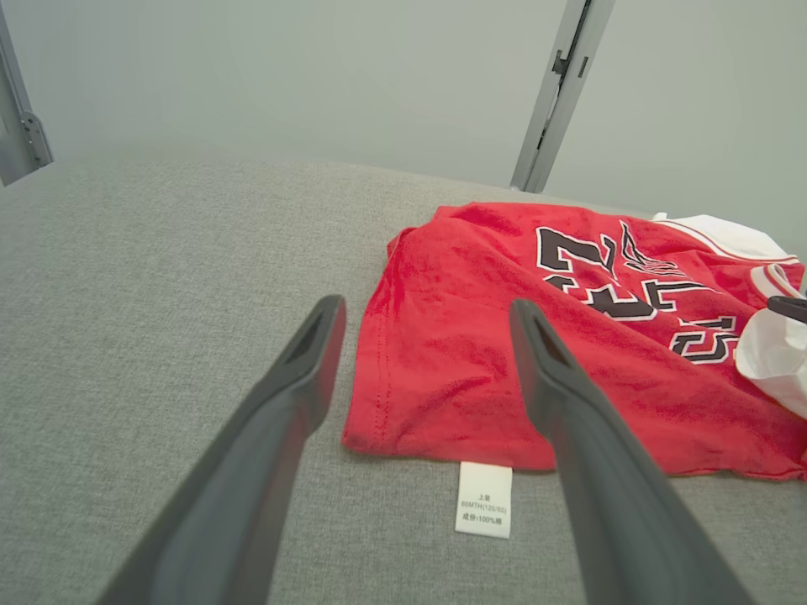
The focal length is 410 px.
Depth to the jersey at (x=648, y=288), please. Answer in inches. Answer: Around 12.2 in.
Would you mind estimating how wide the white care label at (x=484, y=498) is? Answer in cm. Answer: Approximately 2.5 cm.
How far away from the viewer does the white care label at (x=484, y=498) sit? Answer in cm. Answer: About 19.3 cm from the camera.
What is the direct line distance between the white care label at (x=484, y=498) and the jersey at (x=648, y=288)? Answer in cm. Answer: Just about 21.0 cm.
